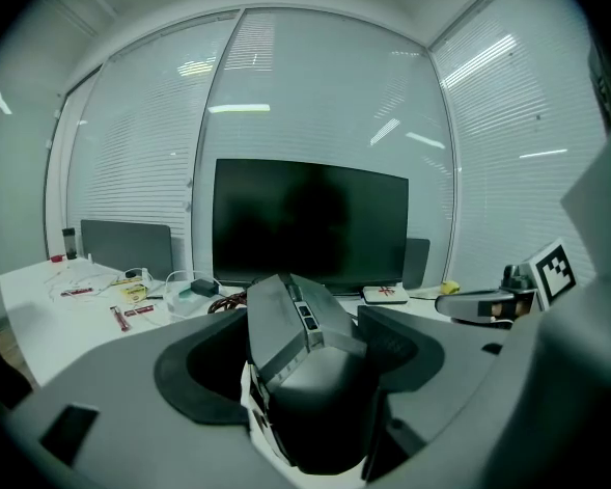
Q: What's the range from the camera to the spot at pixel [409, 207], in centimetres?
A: 62.3
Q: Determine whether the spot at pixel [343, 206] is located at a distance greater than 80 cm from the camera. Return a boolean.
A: false
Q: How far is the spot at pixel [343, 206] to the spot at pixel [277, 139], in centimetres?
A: 37.2
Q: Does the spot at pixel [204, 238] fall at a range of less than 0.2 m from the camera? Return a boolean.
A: false
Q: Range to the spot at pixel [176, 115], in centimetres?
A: 42.9
